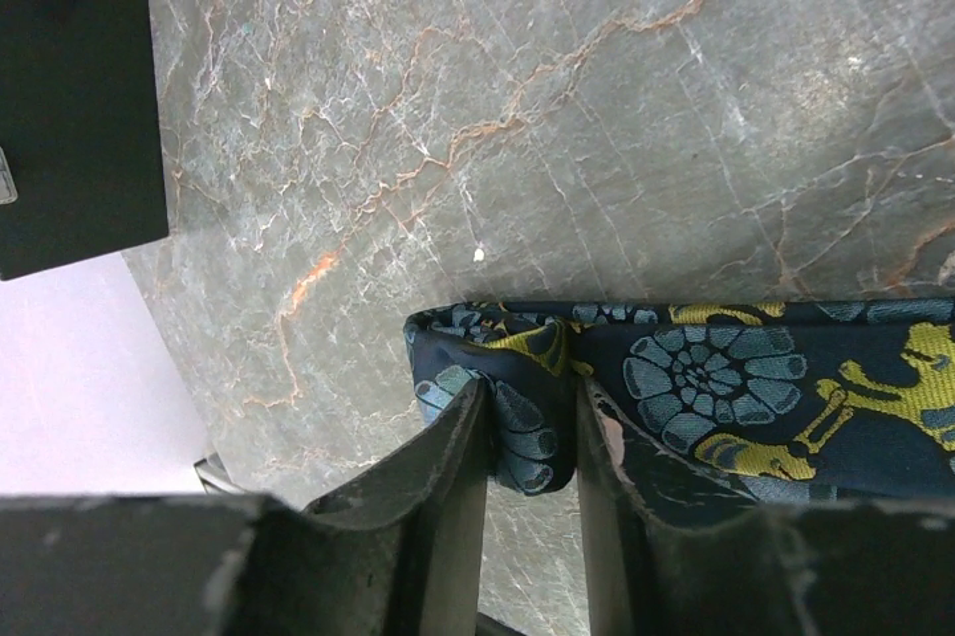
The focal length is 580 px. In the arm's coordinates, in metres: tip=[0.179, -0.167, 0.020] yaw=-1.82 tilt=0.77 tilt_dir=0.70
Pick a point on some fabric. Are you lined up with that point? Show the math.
Fabric: at (899, 398)
Spot straight below the gripper: (532, 391)
Error right in the image ≈ 0.078 m
Error up in the image ≈ 0.024 m
Image right, in the arm's axes = (cos(yaw), sin(yaw)) = (cos(-1.82), sin(-1.82)) = (-0.247, -0.969)
Image up, in the arm's axes = (-sin(yaw), cos(yaw)) = (0.969, -0.247)
Move = error right · image right + error up · image up = 0.078 · (-0.247, -0.969) + 0.024 · (0.969, -0.247) = (0.004, -0.082) m
Target = tip + move = (0.179, -0.167) + (0.004, -0.082) = (0.183, -0.249) m
Length of the move = √(0.004² + (-0.082)²) = 0.082 m
Lined up (within 0.02 m)? 0.082 ≥ 0.02, so no
